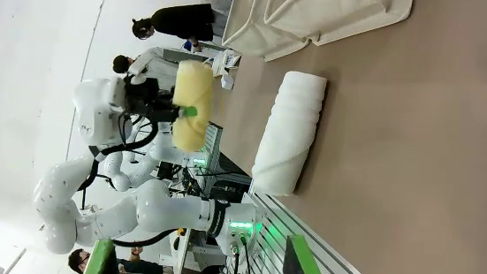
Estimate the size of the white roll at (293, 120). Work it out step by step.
True span ~ 21.1 cm
Edges: (269, 193), (309, 74)
Span in the image = sqrt((309 - 269)**2 + (193 - 74)**2) = 126 px
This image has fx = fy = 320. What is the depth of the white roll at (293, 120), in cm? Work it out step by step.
Distance from the camera = focal length * true span / span in the image = 320 * 21.1 / 126 = 53.6 cm
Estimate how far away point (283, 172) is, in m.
0.518
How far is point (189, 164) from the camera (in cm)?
232.2
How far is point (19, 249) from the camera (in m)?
3.702
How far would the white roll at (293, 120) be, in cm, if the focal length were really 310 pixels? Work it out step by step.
Distance from the camera = focal length * true span / span in the image = 310 * 21.1 / 126 = 51.9 cm
